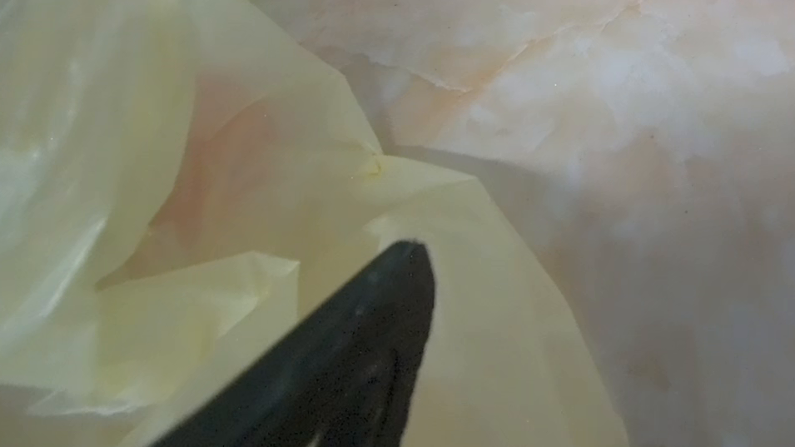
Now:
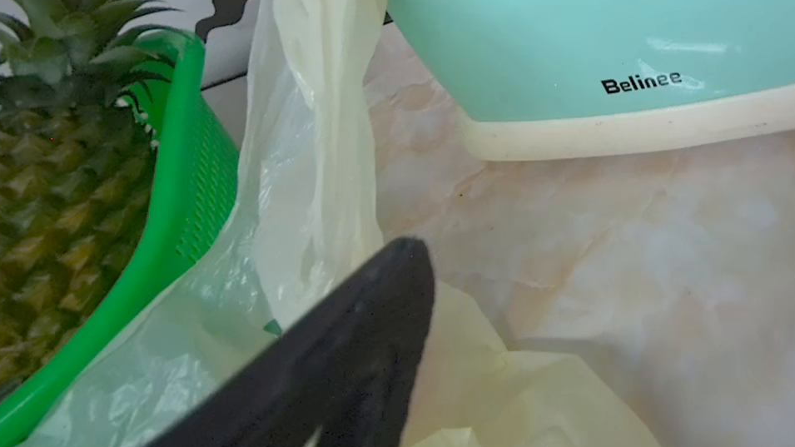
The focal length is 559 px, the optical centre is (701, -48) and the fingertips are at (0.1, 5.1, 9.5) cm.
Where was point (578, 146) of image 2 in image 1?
out of view
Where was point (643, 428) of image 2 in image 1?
[554, 293]
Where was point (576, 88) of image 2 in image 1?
out of view
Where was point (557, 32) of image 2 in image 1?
out of view
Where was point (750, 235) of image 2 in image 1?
[747, 82]
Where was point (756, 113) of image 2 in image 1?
out of view
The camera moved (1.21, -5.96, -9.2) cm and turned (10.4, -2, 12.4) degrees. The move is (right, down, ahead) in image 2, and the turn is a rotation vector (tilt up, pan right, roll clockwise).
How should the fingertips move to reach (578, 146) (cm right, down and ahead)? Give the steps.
Same point in image 1: out of view, so can't triangulate
Depth ~ 31.9 cm
Right of the camera ~ -7.0 cm
Down from the camera ~ 10.3 cm
From the fingertips = (right, down, depth) - fingertips = (-7.0, 10.3, 31.9) - (0.1, 5.1, 9.5) = (-7.1, 5.2, 22.4) cm
Between the fingers? no
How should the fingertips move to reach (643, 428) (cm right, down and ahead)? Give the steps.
Same point in image 1: (554, 293)
Lens distortion: small, but non-square pixels can throw off triangulation
Depth ~ 23.6 cm
Right of the camera ~ -2.5 cm
Down from the camera ~ 18.7 cm
From the fingertips = (right, down, depth) - fingertips = (-2.5, 18.7, 23.6) - (0.1, 5.1, 9.5) = (-2.6, 13.6, 14.1) cm
Between the fingers? no
